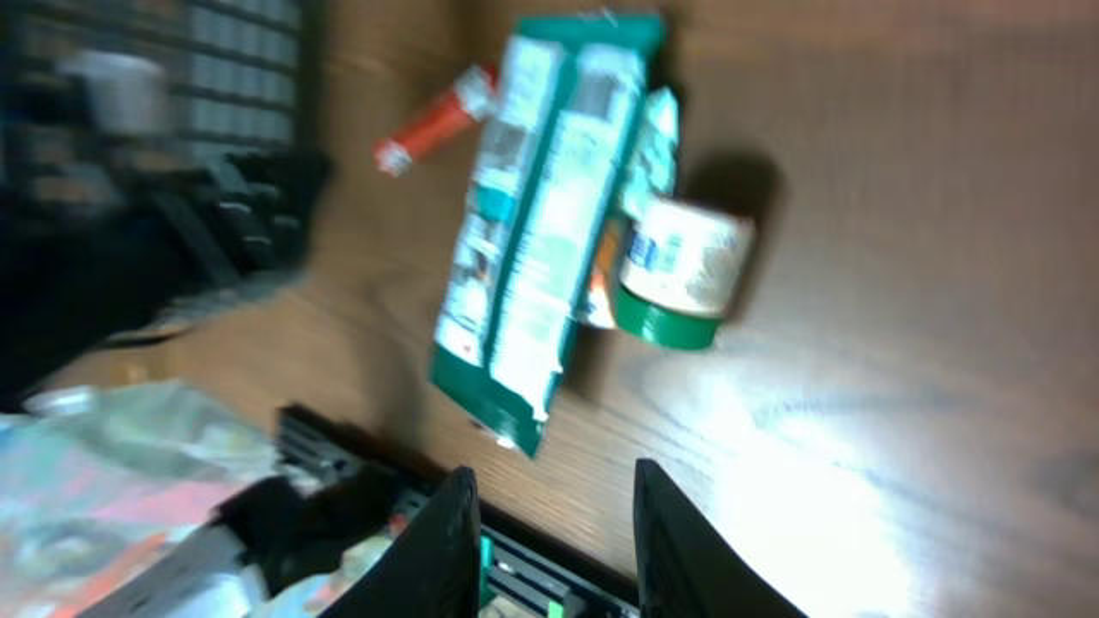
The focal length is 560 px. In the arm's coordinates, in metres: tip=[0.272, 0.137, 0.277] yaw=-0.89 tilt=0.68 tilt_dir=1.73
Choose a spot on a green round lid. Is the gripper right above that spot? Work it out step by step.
Green round lid: at (677, 332)
Spot straight below the gripper: (825, 325)
Gap right in the image ≈ -0.067 m
Gap up in the image ≈ -0.003 m
Image right, in the arm's axes = (cos(yaw), sin(yaw)) = (cos(-0.89), sin(-0.89)) = (0.629, -0.777)
Image up, in the arm's axes = (-sin(yaw), cos(yaw)) = (0.777, 0.629)
Move = gap right × image right + gap up × image up = -0.067 × (0.629, -0.777) + (-0.003) × (0.777, 0.629) = (-0.044, 0.050) m
New position = tip + move = (0.272, 0.137) + (-0.044, 0.050) = (0.228, 0.187) m
Distance to move = √((-0.044)² + 0.050²) = 0.067 m
Lined up (within 0.02 m)? 0.067 ≥ 0.02, so no
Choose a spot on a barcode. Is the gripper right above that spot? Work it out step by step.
Barcode: at (509, 136)
Spot straight below the gripper: (825, 325)
Gap right in the image ≈ -0.208 m
Gap up in the image ≈ 0.123 m
Image right, in the arm's axes = (cos(yaw), sin(yaw)) = (cos(-0.89), sin(-0.89)) = (0.629, -0.777)
Image up, in the arm's axes = (-sin(yaw), cos(yaw)) = (0.777, 0.629)
Move = gap right × image right + gap up × image up = -0.208 × (0.629, -0.777) + 0.123 × (0.777, 0.629) = (-0.035, 0.239) m
New position = tip + move = (0.272, 0.137) + (-0.035, 0.239) = (0.237, 0.376) m
Distance to move = √((-0.035)² + 0.239²) = 0.242 m
Lined up (within 0.02 m)? 0.242 ≥ 0.02, so no
